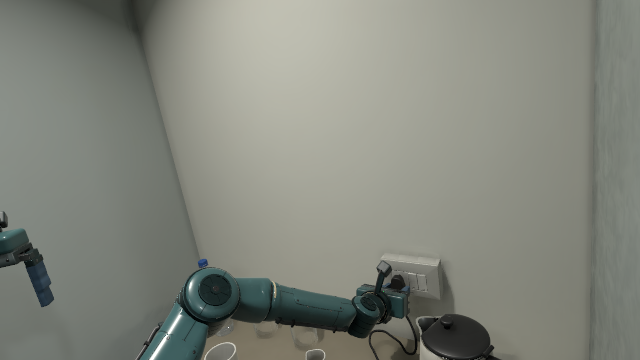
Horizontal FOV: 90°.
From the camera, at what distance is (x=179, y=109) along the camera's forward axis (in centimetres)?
116.9

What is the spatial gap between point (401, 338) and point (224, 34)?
102.3 cm

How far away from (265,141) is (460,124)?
561 millimetres

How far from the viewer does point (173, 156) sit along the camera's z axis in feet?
4.157

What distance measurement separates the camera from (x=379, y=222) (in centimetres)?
85.9

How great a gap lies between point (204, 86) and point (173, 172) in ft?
1.308

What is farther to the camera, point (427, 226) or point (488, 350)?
point (427, 226)

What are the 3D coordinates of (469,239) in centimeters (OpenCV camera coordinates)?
(34.8, 13.9, 74.5)

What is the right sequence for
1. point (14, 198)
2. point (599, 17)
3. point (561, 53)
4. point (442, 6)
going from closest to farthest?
point (599, 17) < point (561, 53) < point (442, 6) < point (14, 198)

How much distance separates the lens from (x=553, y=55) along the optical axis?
57.7cm

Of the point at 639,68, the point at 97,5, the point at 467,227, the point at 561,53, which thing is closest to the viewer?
the point at 639,68

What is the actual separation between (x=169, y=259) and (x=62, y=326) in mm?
367

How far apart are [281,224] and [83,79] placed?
78.2 centimetres

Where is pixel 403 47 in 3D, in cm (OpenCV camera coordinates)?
(18.5, -29.3, 70.7)

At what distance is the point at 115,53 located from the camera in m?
1.100

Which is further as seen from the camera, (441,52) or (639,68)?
(441,52)

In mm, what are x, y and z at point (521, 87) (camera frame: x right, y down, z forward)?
(387, -178, 615)

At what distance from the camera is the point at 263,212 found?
108.4 cm

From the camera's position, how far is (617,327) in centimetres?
44.5

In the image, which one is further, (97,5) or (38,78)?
(97,5)

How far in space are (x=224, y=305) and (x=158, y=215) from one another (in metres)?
0.891

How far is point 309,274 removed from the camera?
41.31 inches

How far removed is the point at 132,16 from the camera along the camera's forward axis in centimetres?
115.1
